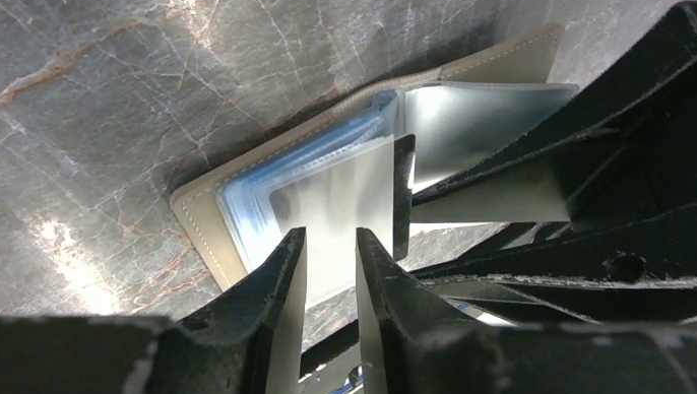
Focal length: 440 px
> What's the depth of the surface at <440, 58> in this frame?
About 166 millimeters.
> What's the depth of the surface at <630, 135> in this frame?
About 144 millimeters.
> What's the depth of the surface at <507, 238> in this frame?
About 336 millimeters.
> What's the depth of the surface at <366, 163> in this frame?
About 154 millimeters.
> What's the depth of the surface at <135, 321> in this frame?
About 33 millimeters.
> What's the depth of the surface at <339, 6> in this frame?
About 125 millimeters.
